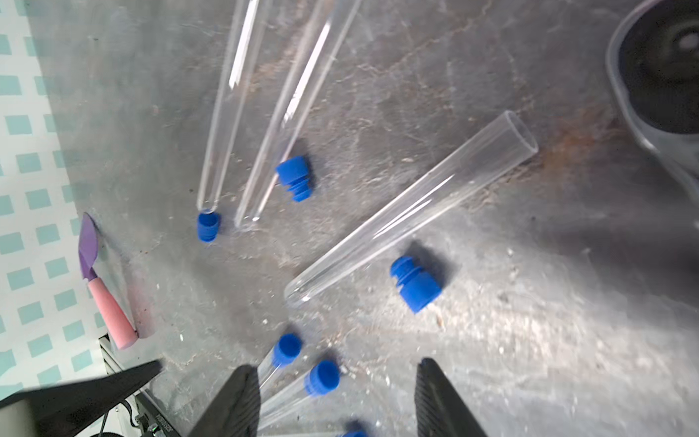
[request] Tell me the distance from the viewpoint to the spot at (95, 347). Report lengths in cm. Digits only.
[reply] 65.1
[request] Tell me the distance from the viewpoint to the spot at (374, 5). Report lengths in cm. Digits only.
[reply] 13.0
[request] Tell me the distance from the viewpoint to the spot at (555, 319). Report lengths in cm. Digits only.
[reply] 12.0
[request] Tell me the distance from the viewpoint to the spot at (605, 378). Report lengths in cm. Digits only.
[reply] 11.5
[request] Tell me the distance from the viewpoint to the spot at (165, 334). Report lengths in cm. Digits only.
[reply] 38.6
